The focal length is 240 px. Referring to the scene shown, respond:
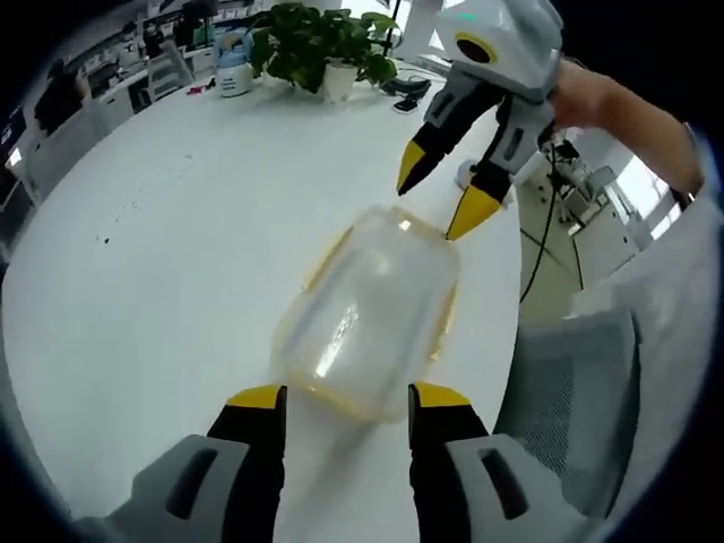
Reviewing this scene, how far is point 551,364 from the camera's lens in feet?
0.71

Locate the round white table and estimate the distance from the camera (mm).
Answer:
[170,226], 247 mm

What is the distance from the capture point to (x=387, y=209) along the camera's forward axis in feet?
1.07

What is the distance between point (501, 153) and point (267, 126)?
444 millimetres

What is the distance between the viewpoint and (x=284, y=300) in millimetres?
236

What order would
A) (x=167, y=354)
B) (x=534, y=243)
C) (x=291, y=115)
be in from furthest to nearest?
(x=534, y=243) > (x=291, y=115) > (x=167, y=354)

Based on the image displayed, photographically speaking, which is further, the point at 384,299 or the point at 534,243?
the point at 534,243

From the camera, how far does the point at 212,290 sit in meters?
0.22

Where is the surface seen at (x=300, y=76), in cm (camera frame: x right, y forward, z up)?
(-13.4, 40.4, 46.1)

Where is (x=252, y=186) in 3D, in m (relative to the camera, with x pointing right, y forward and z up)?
(-0.151, 0.304, 0.126)

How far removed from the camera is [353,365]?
0.22 m

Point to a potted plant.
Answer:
(306,45)

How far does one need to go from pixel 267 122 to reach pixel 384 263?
392 millimetres

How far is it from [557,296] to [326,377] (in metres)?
2.07

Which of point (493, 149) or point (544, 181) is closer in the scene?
point (493, 149)

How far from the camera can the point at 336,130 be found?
0.42 meters

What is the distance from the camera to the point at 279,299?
0.23 m

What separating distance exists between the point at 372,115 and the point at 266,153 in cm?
29.4

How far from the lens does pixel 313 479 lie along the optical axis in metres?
0.15

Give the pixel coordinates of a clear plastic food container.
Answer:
(368, 311)

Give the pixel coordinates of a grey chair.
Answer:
[566,396]
